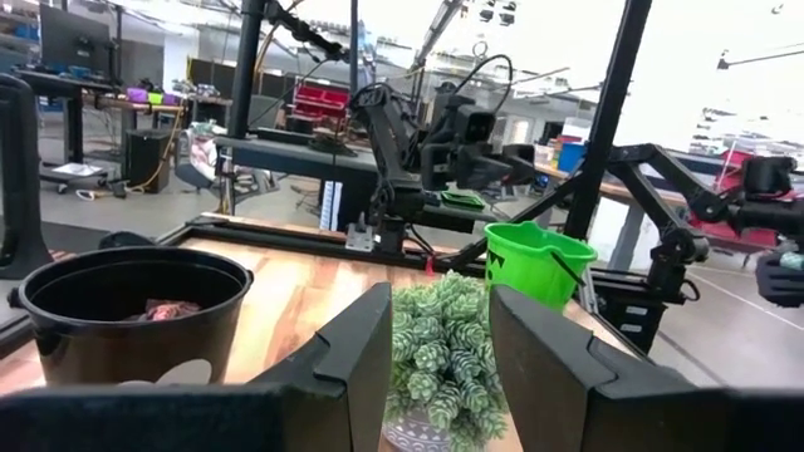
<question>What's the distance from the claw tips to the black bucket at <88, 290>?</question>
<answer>35.2 cm from the fingertips.</answer>
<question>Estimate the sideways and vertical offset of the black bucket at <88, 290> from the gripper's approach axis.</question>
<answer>The gripper should go 27.2 cm left and 10.5 cm down.</answer>
